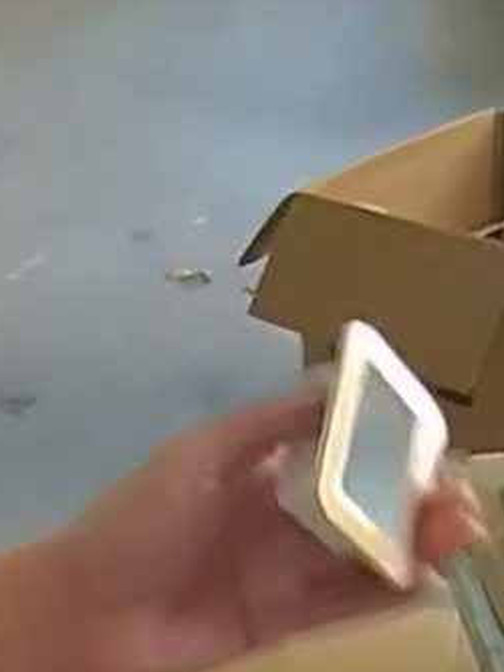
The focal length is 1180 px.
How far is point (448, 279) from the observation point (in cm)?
142.7

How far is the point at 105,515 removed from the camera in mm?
400

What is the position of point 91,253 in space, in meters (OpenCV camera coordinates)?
(-0.345, -0.177, 2.585)

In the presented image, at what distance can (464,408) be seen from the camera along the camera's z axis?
1.451m

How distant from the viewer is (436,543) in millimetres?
435

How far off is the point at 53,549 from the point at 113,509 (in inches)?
0.96

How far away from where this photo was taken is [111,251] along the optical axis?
102.88 inches

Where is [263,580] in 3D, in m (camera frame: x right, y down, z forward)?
(0.004, 0.087, 0.419)

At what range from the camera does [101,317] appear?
247.6 cm

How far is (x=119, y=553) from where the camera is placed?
1.300ft

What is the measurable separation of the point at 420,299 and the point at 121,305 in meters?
1.161

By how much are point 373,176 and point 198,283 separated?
0.795 metres

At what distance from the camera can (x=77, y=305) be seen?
2495mm

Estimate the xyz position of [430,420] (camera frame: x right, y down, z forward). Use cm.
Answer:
(6.7, 3.2, 44.4)

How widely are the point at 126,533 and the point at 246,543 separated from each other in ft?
0.145

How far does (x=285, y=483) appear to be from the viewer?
0.415 meters

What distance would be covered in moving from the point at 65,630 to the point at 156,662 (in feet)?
0.111
